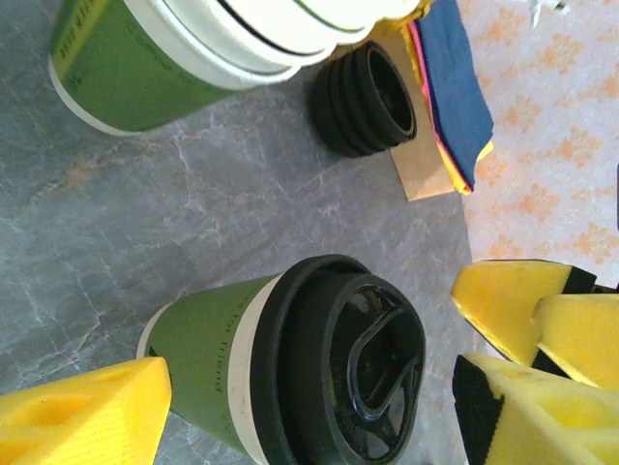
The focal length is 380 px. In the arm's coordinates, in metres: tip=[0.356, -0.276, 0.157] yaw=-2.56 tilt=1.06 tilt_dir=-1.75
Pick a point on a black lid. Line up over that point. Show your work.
Black lid: at (351, 343)
Going straight down, the gripper lands at: (85, 350)
Offset right in the image ~ 0.039 m
Offset up in the image ~ 0.005 m
Image right, in the arm's axes = (cos(yaw), sin(yaw)) = (cos(-2.56), sin(-2.56)) = (-0.836, -0.549)
Image up, in the arm's axes = (-sin(yaw), cos(yaw)) = (0.549, -0.836)
Move = offset right * image right + offset up * image up = 0.039 * (-0.836, -0.549) + 0.005 * (0.549, -0.836) = (-0.030, -0.026) m
Goal = tip + move = (0.356, -0.276) + (-0.030, -0.026) = (0.326, -0.302) m
Distance to move = sqrt((-0.030)**2 + (-0.026)**2) = 0.040 m
Lined up before the move (within 0.02 m)? 0.040 >= 0.02, so no
